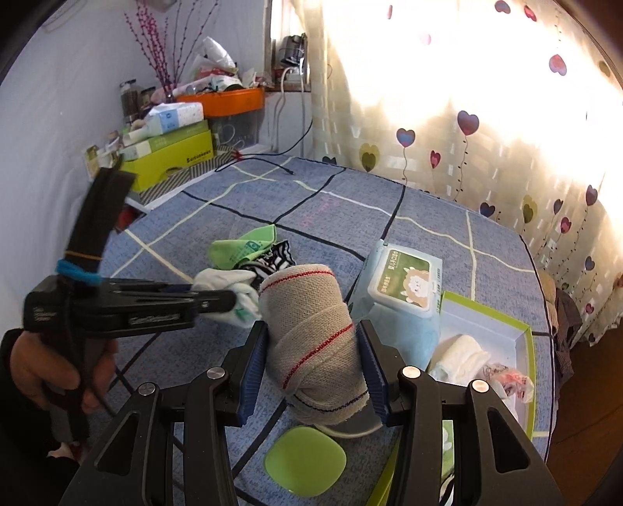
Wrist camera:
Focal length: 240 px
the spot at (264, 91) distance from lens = 63 cm.
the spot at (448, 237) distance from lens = 39 cm.
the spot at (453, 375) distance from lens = 16 cm.
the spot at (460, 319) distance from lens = 25 cm.
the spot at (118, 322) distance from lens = 10 cm.
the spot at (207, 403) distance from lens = 6 cm.
